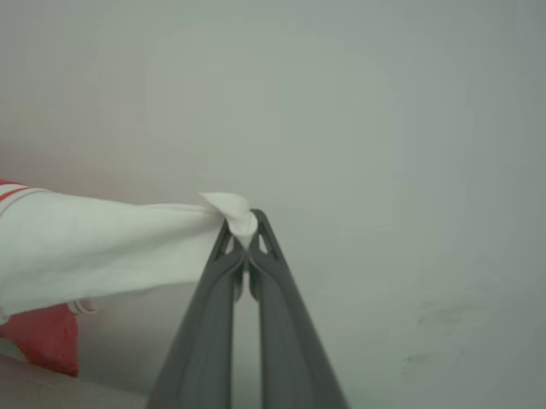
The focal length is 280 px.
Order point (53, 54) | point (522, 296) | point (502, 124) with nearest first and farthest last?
1. point (53, 54)
2. point (502, 124)
3. point (522, 296)

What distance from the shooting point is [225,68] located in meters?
0.238

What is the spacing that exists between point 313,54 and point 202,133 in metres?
0.119

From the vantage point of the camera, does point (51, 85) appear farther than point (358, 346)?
No

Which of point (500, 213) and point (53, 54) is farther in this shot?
point (500, 213)

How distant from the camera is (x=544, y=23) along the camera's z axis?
0.234 meters

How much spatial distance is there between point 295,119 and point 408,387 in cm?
43.3

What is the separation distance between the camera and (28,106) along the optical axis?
240 mm

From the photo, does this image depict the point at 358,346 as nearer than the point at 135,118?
No

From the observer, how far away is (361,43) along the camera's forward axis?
0.772 ft

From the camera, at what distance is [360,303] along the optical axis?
359mm

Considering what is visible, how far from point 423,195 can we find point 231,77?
22.1cm

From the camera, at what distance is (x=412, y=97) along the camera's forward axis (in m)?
0.256

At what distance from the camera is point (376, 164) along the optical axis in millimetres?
282

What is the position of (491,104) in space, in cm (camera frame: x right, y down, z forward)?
(19.3, -8.9, 26.2)

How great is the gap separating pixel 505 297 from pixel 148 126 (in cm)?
45.8

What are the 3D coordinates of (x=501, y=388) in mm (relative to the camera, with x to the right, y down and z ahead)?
(350, 282, 445)

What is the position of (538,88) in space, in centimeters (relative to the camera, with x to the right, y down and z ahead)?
(23.2, -10.2, 25.7)

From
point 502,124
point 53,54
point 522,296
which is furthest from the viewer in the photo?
point 522,296

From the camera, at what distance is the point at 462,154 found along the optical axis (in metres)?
0.281

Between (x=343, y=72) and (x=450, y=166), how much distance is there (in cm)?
14.0

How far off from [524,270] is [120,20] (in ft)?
1.623

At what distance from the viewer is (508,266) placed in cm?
34.1
